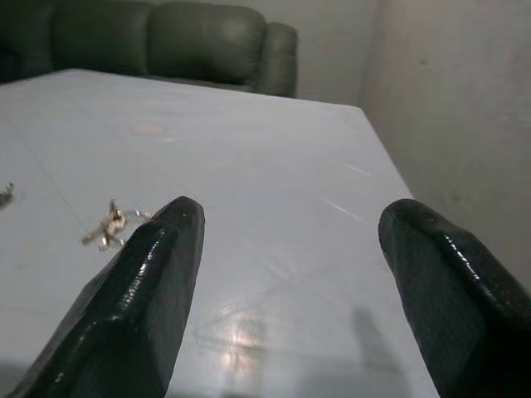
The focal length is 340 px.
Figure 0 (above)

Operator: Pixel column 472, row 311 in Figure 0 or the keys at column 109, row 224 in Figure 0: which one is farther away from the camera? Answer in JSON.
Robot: {"answer": "keys at column 109, row 224 in Figure 0"}
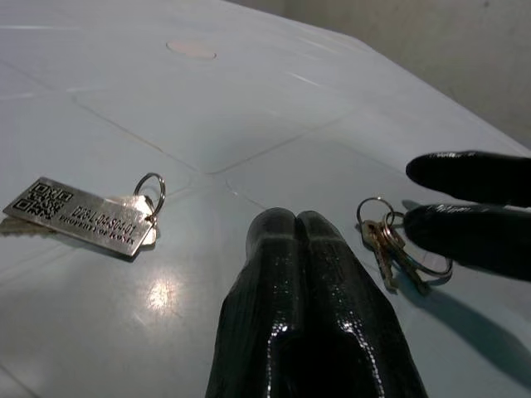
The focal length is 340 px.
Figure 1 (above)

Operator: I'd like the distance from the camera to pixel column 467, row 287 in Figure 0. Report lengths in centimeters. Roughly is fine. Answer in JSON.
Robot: {"answer_cm": 6}
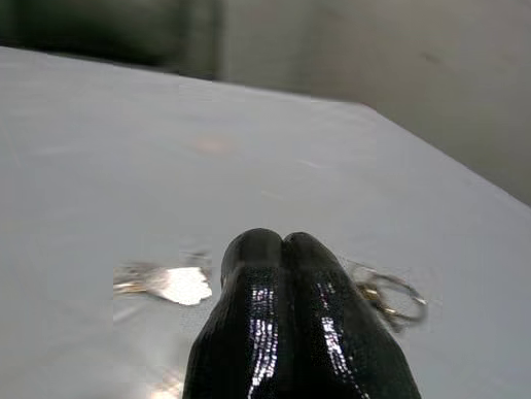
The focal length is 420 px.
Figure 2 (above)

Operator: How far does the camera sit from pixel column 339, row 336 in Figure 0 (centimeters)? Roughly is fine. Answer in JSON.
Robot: {"answer_cm": 20}
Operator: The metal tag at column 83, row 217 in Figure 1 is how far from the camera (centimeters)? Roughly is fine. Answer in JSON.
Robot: {"answer_cm": 12}
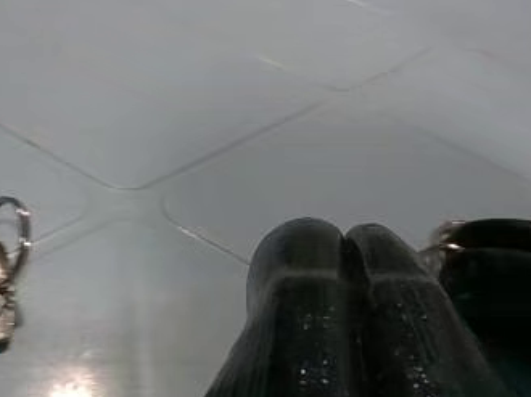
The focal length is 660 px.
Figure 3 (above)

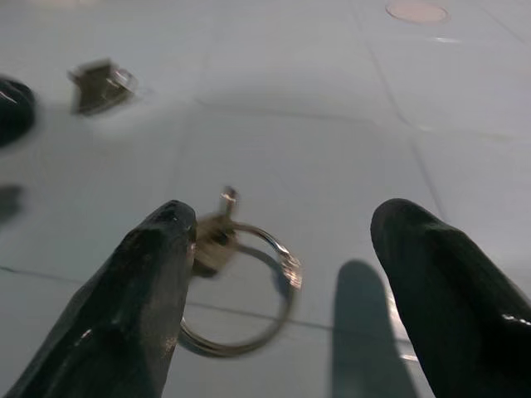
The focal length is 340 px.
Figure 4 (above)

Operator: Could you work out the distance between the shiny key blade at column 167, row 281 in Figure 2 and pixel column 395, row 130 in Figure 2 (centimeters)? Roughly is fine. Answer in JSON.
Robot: {"answer_cm": 69}
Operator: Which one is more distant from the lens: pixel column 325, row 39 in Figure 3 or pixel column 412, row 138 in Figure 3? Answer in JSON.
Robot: {"answer": "pixel column 325, row 39 in Figure 3"}
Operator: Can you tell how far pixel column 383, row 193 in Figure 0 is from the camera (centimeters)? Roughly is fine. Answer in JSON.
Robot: {"answer_cm": 39}
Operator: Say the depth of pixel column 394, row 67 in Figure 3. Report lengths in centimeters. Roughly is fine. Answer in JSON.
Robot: {"answer_cm": 29}
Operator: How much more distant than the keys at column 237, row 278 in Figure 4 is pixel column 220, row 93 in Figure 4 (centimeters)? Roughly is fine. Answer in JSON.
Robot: {"answer_cm": 9}
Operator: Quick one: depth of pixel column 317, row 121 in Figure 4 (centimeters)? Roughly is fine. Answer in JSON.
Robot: {"answer_cm": 18}
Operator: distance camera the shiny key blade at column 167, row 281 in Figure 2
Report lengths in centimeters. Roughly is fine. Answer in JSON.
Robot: {"answer_cm": 24}
